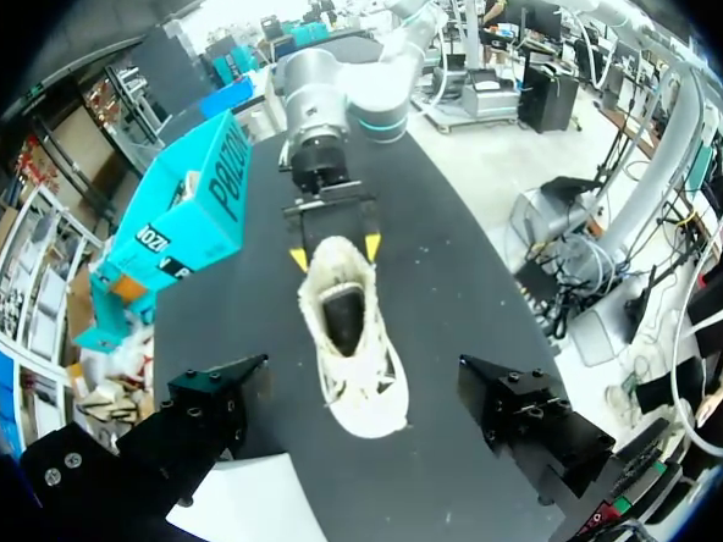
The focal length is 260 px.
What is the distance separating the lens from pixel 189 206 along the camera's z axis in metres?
0.34

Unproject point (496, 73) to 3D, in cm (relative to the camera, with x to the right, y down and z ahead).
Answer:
(102.0, -151.8, 133.7)

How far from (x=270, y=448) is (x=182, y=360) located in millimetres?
240

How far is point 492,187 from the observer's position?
4.376 feet

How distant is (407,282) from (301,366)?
19.1cm

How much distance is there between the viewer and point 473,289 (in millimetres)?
335

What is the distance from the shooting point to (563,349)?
75.8 centimetres

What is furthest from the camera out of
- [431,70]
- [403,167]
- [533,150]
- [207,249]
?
[431,70]

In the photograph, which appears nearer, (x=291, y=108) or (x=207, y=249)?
(x=291, y=108)

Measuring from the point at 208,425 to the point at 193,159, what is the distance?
0.82 m

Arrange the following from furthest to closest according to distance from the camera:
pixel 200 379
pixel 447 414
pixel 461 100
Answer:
pixel 461 100, pixel 447 414, pixel 200 379

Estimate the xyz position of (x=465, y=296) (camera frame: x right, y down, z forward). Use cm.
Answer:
(14.3, 3.4, 33.3)

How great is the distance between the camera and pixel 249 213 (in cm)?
51.0

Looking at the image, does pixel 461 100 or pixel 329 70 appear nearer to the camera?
pixel 329 70

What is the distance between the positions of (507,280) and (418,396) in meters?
0.20

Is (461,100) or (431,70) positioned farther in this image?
(431,70)

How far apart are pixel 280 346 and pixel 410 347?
0.611 feet

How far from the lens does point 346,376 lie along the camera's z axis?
0.803 feet

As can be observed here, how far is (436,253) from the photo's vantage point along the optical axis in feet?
1.23

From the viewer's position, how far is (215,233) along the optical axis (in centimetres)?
40.7

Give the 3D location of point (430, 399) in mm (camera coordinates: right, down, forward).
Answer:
(84, 157, 280)

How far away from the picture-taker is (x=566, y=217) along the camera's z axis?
2.632 ft

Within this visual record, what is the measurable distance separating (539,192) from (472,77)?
118.4 cm
